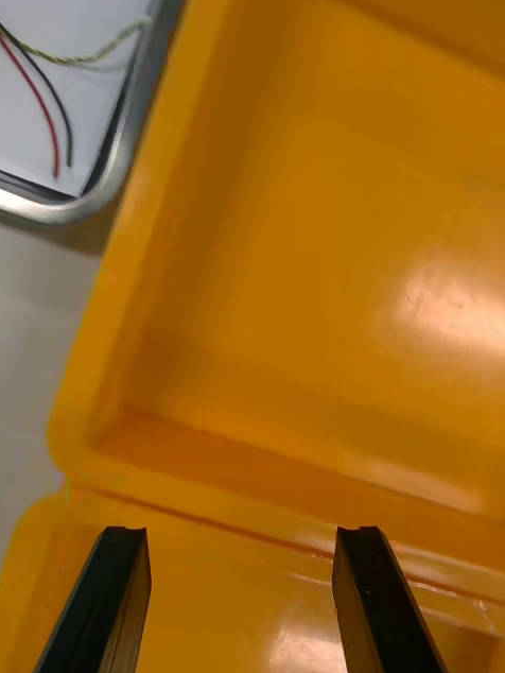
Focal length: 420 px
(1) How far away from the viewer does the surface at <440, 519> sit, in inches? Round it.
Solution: Around 10 in.
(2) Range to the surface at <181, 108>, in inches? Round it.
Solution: Around 7 in.
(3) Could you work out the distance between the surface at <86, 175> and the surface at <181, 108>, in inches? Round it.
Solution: Around 3 in.
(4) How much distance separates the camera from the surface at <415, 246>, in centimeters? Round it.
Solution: Around 26 cm.
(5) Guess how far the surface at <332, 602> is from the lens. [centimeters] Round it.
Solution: Around 27 cm.
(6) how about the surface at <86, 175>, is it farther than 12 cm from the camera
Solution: Yes.
